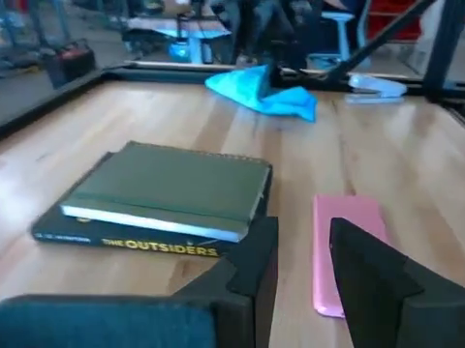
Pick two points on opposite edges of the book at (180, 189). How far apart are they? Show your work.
True size ≈ 17.7 cm
Opposite edges: (90, 176), (258, 202)
Apparent size = √((258 − 90)² + (202 − 176)²) = 170 px
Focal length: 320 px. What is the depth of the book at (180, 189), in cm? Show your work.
Depth = focal length × true size ÷ apparent size = 320 × 17.7 ÷ 170 = 33.3 cm
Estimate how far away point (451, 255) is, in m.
0.295
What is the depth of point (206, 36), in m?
1.975
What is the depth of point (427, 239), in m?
0.313
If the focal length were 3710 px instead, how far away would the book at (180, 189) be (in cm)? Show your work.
Depth = focal length × true size ÷ apparent size = 3710 × 17.7 ÷ 170 = 386.3 cm
